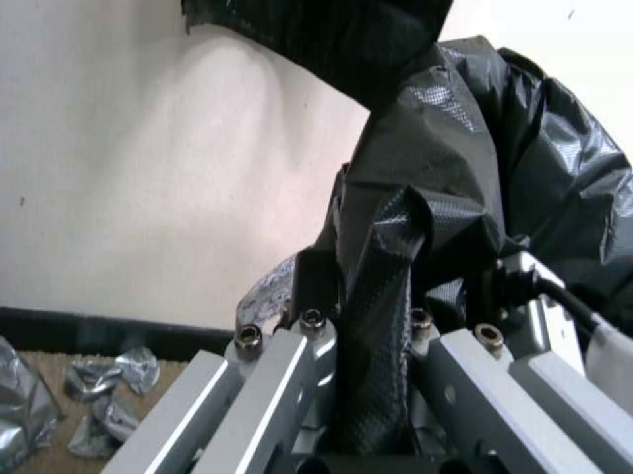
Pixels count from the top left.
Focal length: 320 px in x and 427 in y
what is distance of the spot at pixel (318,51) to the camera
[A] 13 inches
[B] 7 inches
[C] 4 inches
A
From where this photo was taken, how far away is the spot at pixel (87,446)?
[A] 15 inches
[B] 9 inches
A
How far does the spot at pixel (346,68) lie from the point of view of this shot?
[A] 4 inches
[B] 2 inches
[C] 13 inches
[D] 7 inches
C
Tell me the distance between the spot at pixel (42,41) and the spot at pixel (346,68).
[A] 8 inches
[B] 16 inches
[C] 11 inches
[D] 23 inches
C
